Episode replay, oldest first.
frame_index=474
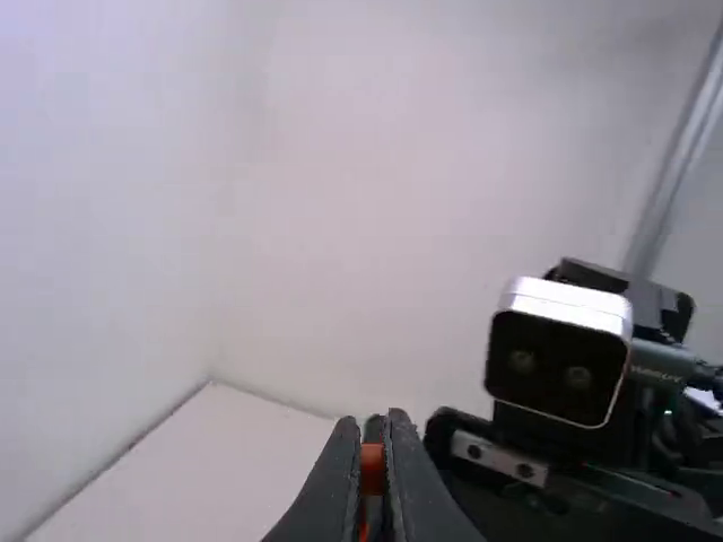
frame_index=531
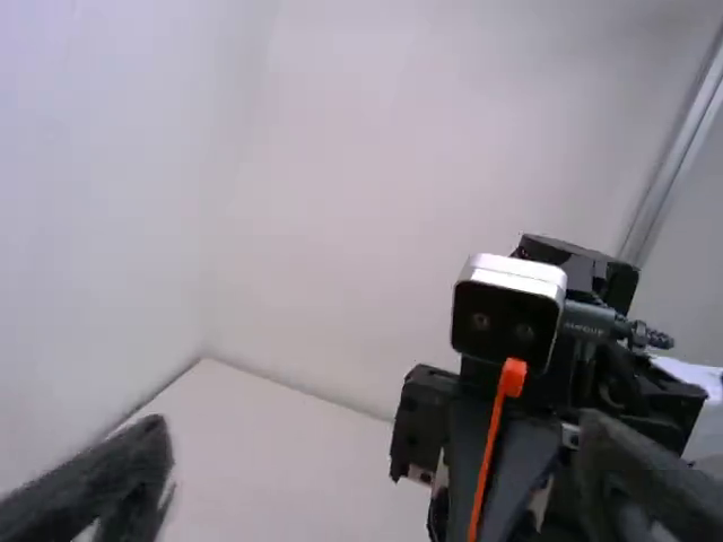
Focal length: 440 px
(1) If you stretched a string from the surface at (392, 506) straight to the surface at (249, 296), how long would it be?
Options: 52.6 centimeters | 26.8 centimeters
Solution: 52.6 centimeters
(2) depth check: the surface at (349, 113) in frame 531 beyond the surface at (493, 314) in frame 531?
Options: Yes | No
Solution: Yes
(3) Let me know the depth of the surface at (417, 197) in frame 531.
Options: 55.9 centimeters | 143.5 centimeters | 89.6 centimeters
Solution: 89.6 centimeters
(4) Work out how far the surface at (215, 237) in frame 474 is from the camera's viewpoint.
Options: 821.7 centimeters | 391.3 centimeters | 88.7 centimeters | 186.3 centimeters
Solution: 88.7 centimeters
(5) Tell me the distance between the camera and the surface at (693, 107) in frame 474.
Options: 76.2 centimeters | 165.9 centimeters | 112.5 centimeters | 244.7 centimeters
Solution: 76.2 centimeters
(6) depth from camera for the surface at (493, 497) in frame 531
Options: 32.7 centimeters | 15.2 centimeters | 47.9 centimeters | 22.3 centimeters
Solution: 15.2 centimeters
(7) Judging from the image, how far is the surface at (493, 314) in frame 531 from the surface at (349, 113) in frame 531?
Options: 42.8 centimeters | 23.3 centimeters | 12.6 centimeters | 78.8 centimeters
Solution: 78.8 centimeters
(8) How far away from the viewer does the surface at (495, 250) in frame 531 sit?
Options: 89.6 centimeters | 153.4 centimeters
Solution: 89.6 centimeters
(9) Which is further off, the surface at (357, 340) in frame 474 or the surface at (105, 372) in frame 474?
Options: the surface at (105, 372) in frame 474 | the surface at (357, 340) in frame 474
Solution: the surface at (357, 340) in frame 474
